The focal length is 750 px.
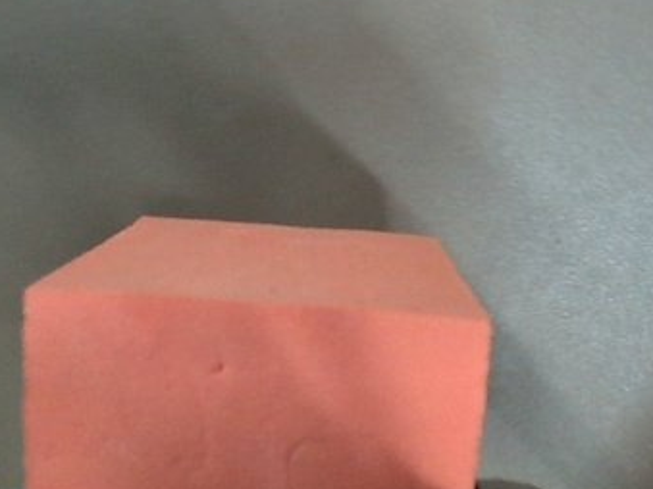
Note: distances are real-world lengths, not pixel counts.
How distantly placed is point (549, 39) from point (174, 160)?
0.324 ft

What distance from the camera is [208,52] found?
7.27 inches

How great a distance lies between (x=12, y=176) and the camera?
7.67 inches

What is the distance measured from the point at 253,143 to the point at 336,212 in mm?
27

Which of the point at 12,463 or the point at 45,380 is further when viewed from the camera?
the point at 12,463

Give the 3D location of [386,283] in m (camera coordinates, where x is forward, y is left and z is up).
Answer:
(0.114, -0.009, -0.006)

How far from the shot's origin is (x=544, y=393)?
0.195m

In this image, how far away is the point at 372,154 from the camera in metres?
0.187

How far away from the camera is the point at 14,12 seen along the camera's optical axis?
187mm

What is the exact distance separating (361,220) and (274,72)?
0.043 metres

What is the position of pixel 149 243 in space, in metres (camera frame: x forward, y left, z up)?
(0.136, 0.032, 0.000)

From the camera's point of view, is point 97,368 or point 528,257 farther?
point 528,257

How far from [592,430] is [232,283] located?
0.128 meters

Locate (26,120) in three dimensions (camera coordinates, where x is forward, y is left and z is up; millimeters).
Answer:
(192, 79, 33)

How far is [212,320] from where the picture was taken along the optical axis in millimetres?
97

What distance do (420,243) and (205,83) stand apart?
7.0 centimetres

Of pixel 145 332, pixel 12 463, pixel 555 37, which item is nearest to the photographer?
pixel 145 332

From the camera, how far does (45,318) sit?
98mm

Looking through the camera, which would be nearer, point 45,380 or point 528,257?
point 45,380

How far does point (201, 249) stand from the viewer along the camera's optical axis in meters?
0.134

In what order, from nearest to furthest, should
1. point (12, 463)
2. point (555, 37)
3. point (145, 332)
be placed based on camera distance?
point (145, 332)
point (555, 37)
point (12, 463)

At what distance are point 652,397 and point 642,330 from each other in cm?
1.8

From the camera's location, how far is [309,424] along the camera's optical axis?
100mm
